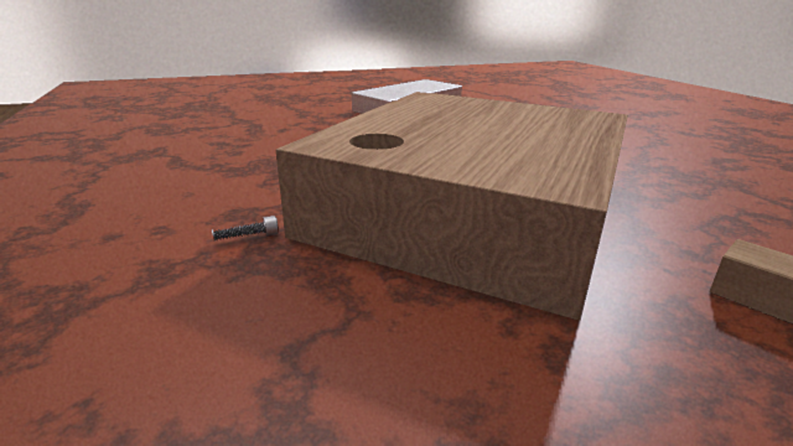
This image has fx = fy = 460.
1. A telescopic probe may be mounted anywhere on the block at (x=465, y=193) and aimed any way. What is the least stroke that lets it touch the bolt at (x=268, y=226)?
0.004 metres
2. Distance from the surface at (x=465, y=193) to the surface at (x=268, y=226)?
0.137 metres
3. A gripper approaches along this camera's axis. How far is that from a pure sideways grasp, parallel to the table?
27 degrees
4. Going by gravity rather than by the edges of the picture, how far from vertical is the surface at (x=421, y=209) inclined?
0 degrees
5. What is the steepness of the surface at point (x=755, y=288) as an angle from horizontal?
90 degrees
